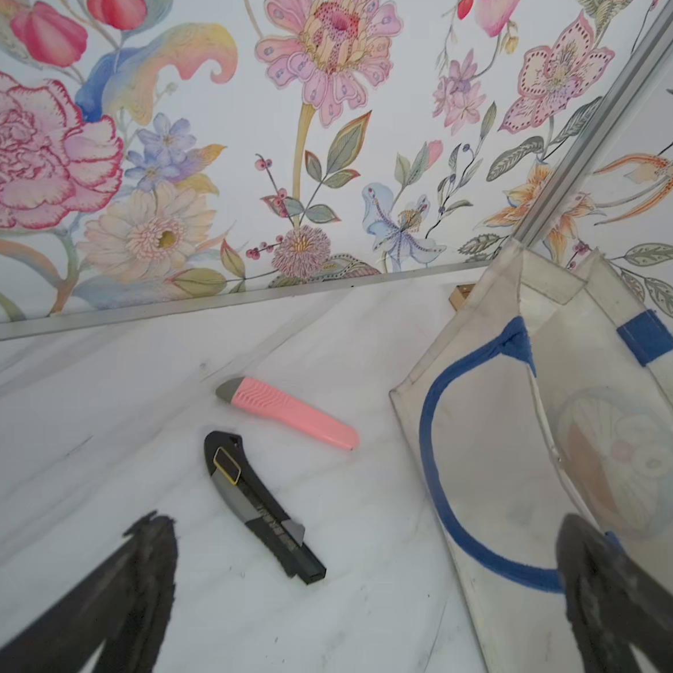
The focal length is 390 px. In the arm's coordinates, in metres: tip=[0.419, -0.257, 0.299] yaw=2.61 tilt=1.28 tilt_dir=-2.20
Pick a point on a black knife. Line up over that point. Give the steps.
Black knife: at (258, 509)
Where the gripper would land: (249, 671)
Error right in the picture ≈ -0.016 m, after correcting for the viewing angle (in raw pixels, the point is right of the landing spot)
Error up in the picture ≈ 0.100 m
Picture right, in the arm's axes = (cos(yaw), sin(yaw)) = (cos(2.61), sin(2.61)) = (-0.862, 0.507)
Picture up, in the arm's axes = (-sin(yaw), cos(yaw)) = (-0.507, -0.862)
Move = error right × picture right + error up × picture up = -0.016 × (-0.862, 0.507) + 0.100 × (-0.507, -0.862) = (-0.037, -0.094) m
New position = tip + move = (0.419, -0.257) + (-0.037, -0.094) = (0.382, -0.351) m
Length of the move = √((-0.037)² + (-0.094)²) = 0.101 m
Lined up before the move (within 0.02 m)? 0.101 ≥ 0.02, so no
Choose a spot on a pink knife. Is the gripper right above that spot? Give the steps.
Pink knife: at (293, 409)
Where the gripper would land: (249, 671)
Error right in the picture ≈ 0.003 m
Error up in the picture ≈ 0.200 m
Picture right, in the arm's axes = (cos(yaw), sin(yaw)) = (cos(2.61), sin(2.61)) = (-0.862, 0.507)
Picture up, in the arm's axes = (-sin(yaw), cos(yaw)) = (-0.507, -0.862)
Move = error right × picture right + error up × picture up = 0.003 × (-0.862, 0.507) + 0.200 × (-0.507, -0.862) = (-0.104, -0.171) m
New position = tip + move = (0.419, -0.257) + (-0.104, -0.171) = (0.315, -0.428) m
Length of the move = √((-0.104)² + (-0.171)²) = 0.200 m
Lined up (within 0.02 m)? 0.200 ≥ 0.02, so no
